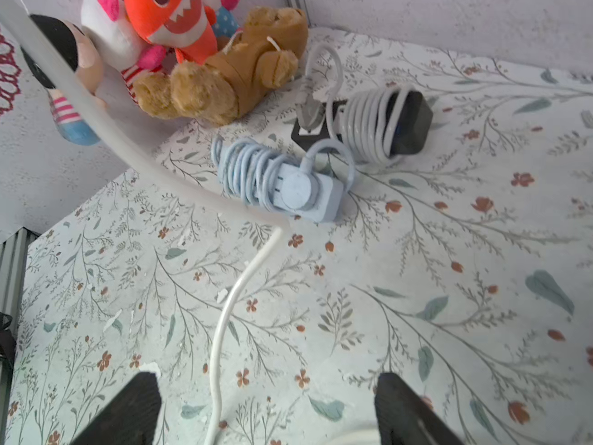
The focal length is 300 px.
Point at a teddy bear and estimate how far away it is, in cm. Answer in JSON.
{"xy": [217, 90], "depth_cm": 43.3}
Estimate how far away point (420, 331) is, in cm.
23.6
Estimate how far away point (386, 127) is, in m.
0.299
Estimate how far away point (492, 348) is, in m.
0.212
